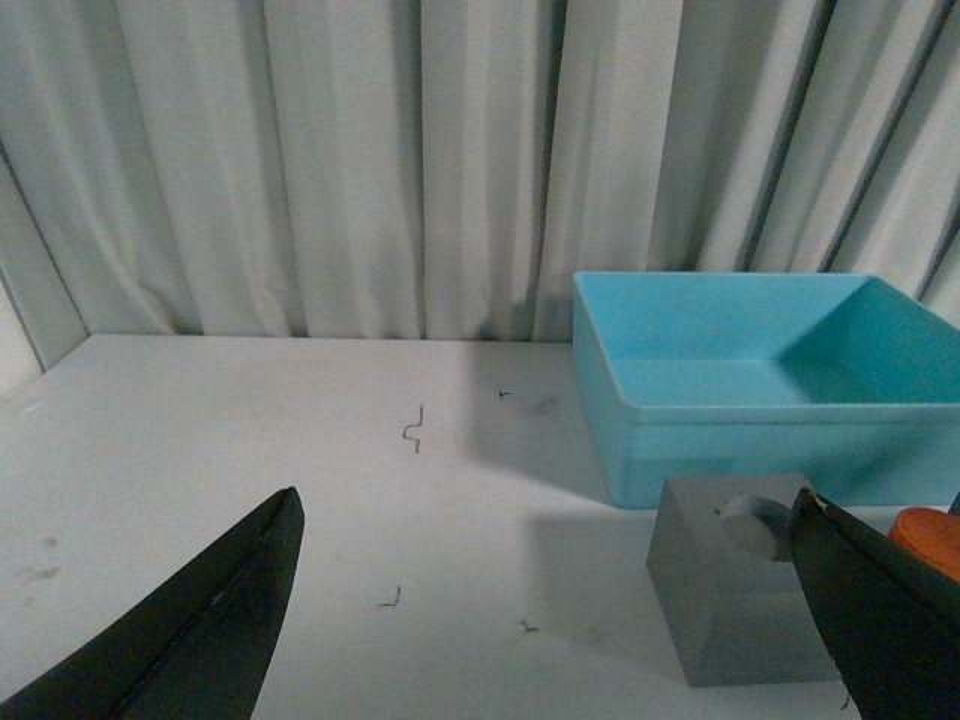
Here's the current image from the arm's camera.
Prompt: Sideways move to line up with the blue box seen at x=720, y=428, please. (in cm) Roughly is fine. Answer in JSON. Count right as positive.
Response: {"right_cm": 16}

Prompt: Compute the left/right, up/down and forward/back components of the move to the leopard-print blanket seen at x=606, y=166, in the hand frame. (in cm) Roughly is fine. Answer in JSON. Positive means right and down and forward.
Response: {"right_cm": null, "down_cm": null, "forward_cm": null}

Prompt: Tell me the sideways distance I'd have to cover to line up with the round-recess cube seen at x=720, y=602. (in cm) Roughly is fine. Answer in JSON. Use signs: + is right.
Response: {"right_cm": 11}

